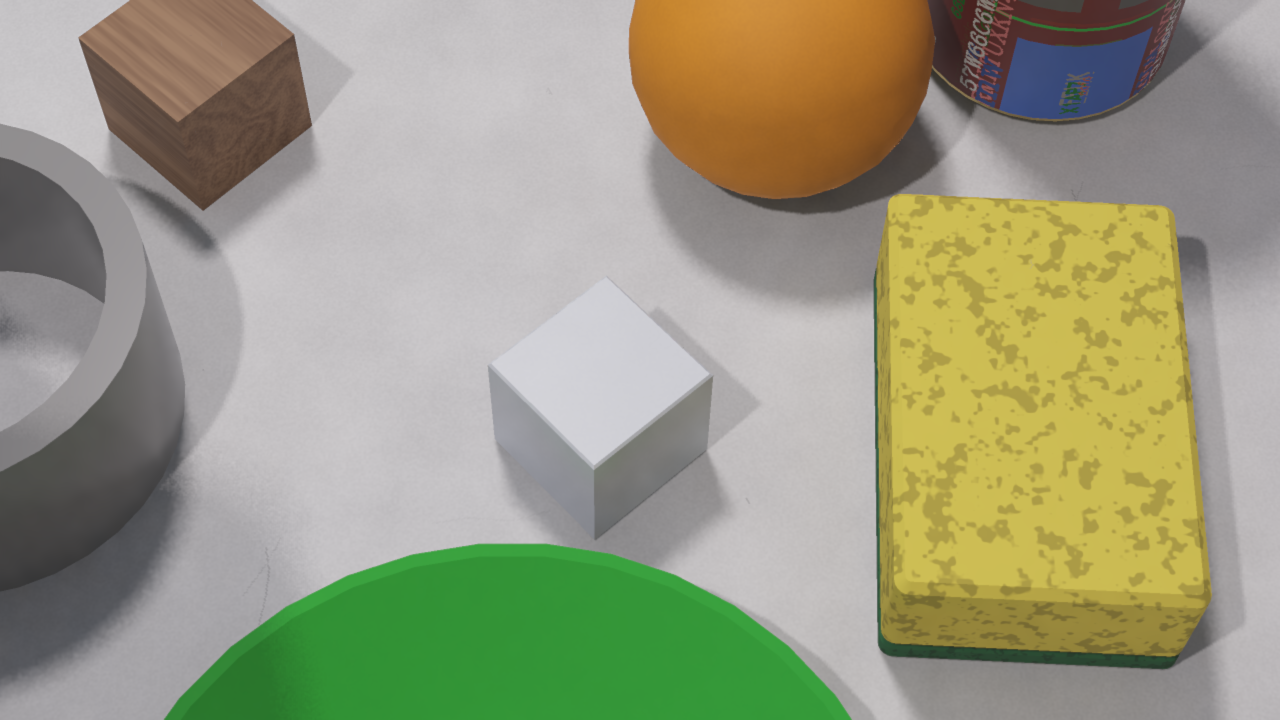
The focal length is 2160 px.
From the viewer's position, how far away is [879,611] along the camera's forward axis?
1.516 feet

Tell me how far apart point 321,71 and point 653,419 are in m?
0.148

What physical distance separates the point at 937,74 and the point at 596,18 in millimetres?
88

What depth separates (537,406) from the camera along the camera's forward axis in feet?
1.488

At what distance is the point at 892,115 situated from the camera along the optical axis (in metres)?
0.486

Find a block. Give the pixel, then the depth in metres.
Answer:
(198, 88), 0.494 metres

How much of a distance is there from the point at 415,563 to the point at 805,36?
142mm

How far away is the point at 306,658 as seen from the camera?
44.1 centimetres

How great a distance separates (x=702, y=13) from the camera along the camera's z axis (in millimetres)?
476

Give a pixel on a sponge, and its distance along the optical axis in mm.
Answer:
(1034,435), 451 mm

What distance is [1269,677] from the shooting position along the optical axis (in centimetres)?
46.1

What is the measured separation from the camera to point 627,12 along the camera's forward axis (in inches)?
21.74

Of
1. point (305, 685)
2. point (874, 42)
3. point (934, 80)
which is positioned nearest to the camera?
point (305, 685)

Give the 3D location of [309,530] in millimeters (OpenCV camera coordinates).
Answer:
(-73, 38, 476)

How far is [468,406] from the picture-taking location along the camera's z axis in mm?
492

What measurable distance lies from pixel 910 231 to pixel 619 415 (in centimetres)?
7.9

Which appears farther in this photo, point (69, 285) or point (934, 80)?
point (934, 80)

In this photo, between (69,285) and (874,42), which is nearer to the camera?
(874,42)

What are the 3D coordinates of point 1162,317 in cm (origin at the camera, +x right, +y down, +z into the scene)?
(11.3, -0.9, 46.6)
